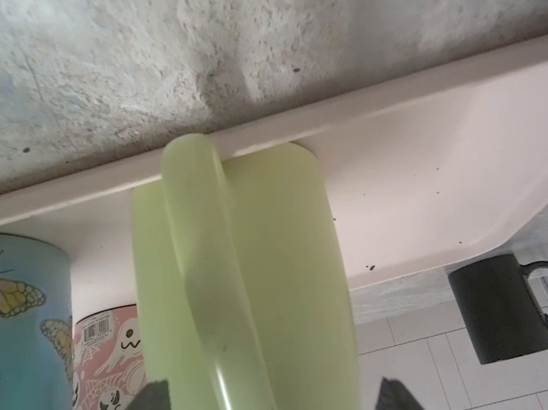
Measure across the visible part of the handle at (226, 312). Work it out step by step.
Actual size ~ 1.3 cm
Edge pixels: (194, 321), (249, 306)
Size in pixels = sqrt((249 - 194)**2 + (321 - 306)**2) = 57 px
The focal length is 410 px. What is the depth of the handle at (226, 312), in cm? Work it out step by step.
Depth = focal length * actual size / size in pixels = 410 * 1.3 / 57 = 9.4 cm
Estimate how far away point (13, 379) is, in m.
0.151
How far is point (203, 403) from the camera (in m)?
0.117
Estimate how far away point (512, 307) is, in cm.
44.0
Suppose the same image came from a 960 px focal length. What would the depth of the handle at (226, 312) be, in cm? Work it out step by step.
Depth = focal length * actual size / size in pixels = 960 * 1.3 / 57 = 21.9 cm
